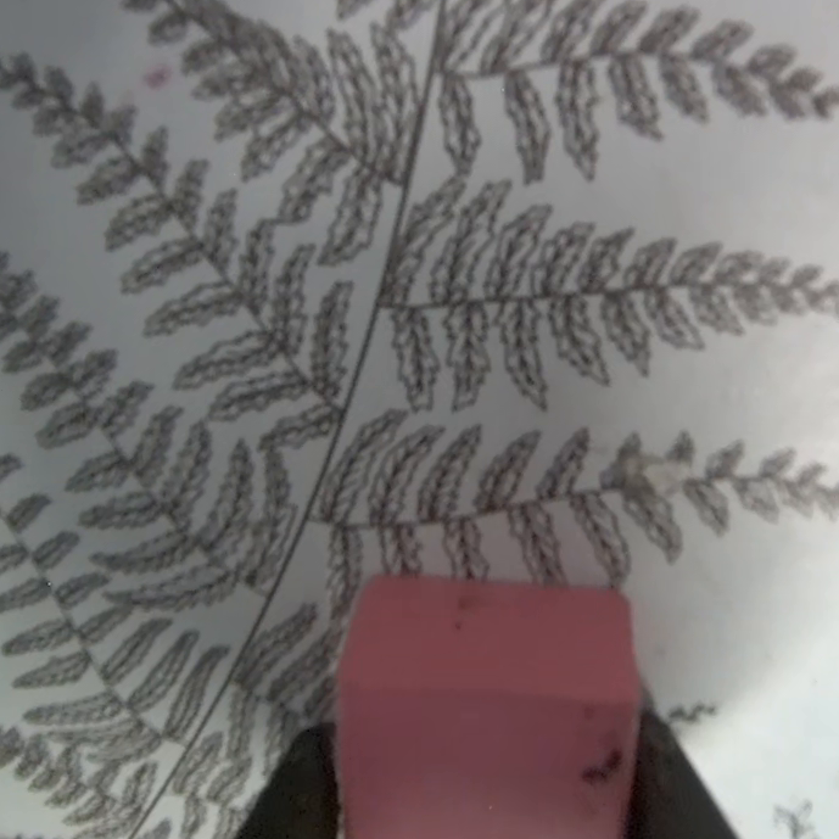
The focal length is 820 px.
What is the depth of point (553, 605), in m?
0.086
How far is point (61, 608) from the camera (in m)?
0.097
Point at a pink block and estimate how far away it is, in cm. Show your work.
Pixel: (488, 676)
Edge pixels: (342, 803), (626, 803)
Span in the image = 626 - 342 = 284 px
Physical span ~ 2.7 cm
Depth = focal length * physical span / span in the image = 820 * 2.7 / 284 = 7.8 cm
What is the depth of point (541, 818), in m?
0.078
